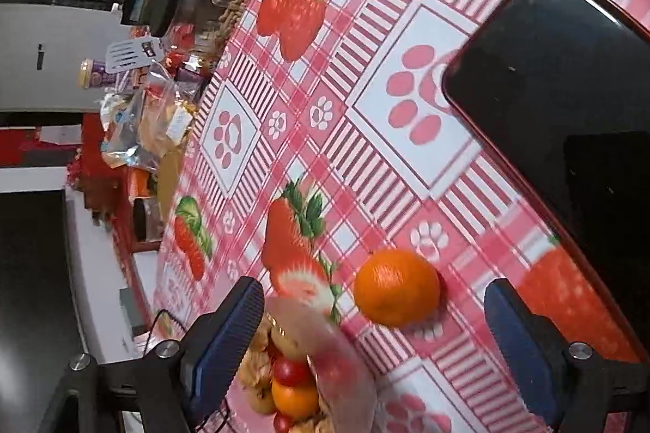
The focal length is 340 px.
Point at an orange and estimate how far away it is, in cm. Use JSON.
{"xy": [397, 287], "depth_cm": 13.1}
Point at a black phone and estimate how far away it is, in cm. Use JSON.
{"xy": [625, 157], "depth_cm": 9.1}
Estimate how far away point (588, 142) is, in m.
0.099
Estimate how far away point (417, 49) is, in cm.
15.2
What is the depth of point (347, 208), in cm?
18.3
